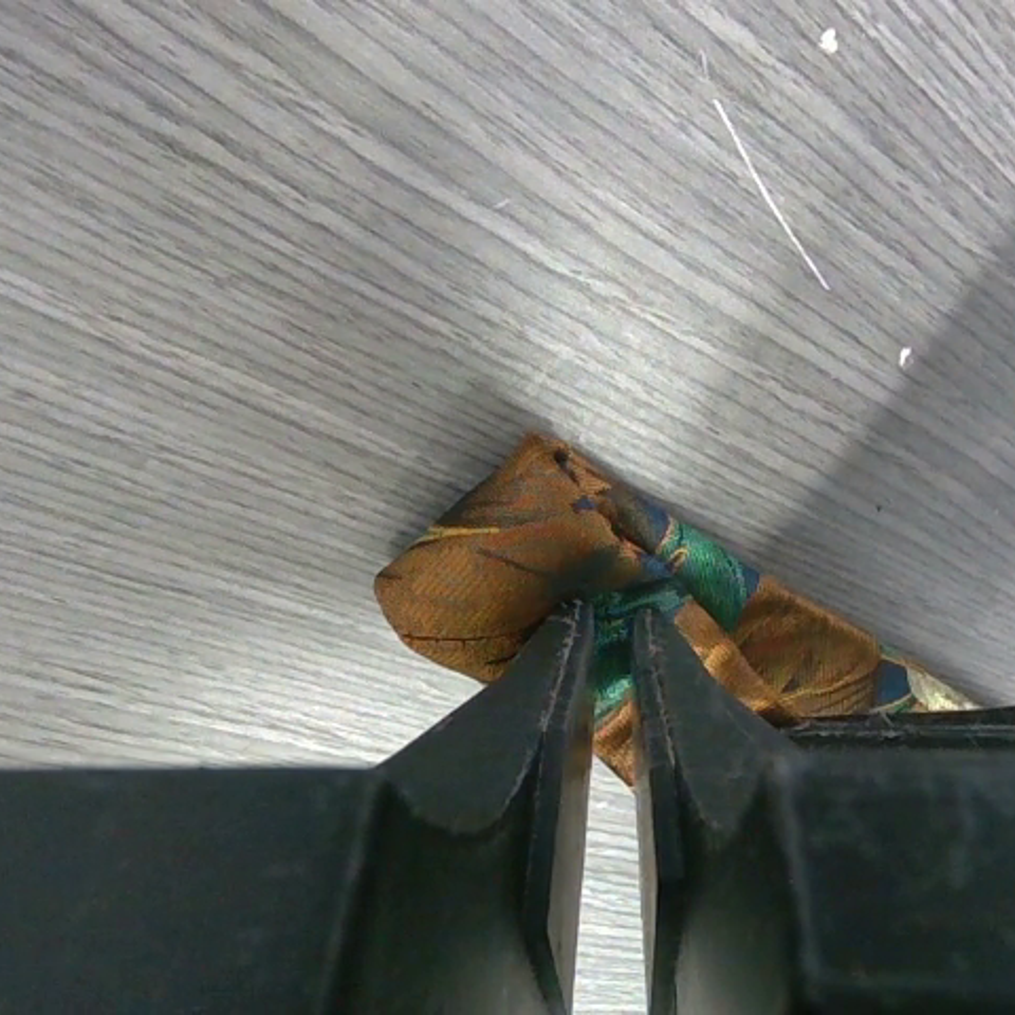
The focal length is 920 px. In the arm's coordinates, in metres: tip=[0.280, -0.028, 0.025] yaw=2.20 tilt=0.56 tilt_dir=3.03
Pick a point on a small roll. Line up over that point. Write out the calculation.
Small roll: pixel (574, 574)
Going straight down, the gripper lands at: (579, 583)
Offset right in the image ≈ -0.008 m
Offset up in the image ≈ 0.014 m
Image right, in the arm's axes = (cos(yaw), sin(yaw)) = (cos(2.20), sin(2.20)) = (-0.589, 0.808)
Image up, in the arm's axes = (-sin(yaw), cos(yaw)) = (-0.808, -0.589)
Move = offset right × image right + offset up × image up = -0.008 × (-0.589, 0.808) + 0.014 × (-0.808, -0.589) = (-0.007, -0.015) m
New position = tip + move = (0.280, -0.028) + (-0.007, -0.015) = (0.273, -0.043) m
Length of the move = √((-0.007)² + (-0.015)²) = 0.017 m
Lined up to begin with (within 0.02 m)? 0.017 < 0.02, so yes
